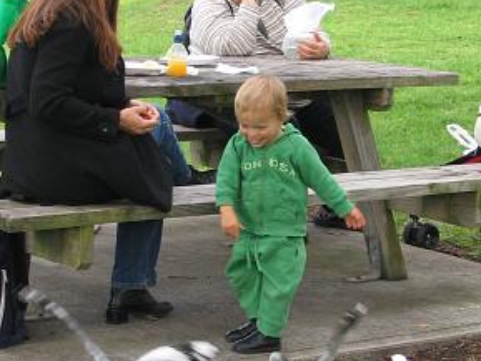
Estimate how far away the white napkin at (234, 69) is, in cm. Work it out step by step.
Edge pixels: (215, 67), (258, 72)
Actual span ≈ 20.7 cm
Span in pixels = √((258 - 215)² + (72 - 67)²) = 43 px
Focal length ≈ 1420 px
Depth = focal length × actual span / span in pixels = 1420 × 20.7 / 43 = 683.6 cm
